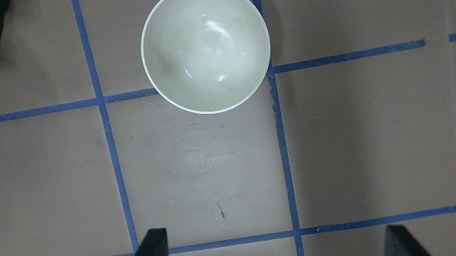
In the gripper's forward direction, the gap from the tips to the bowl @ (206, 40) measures 324 mm.
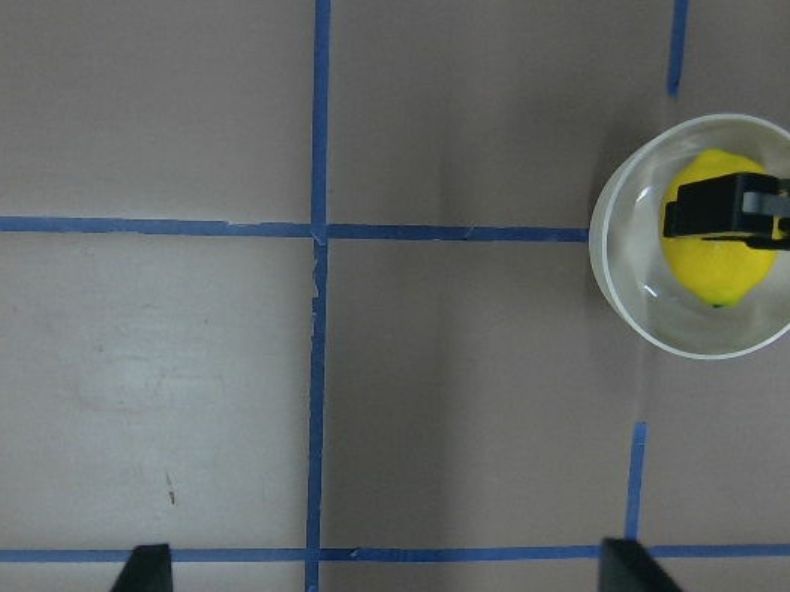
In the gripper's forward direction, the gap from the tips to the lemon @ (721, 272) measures 296 mm.
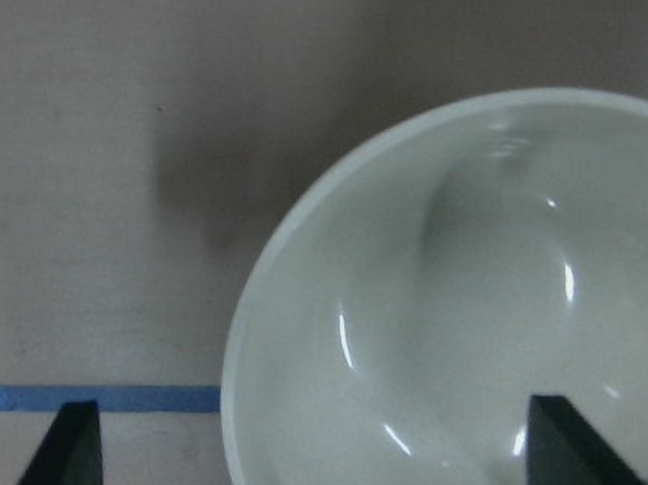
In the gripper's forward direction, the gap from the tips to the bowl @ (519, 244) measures 70 mm.
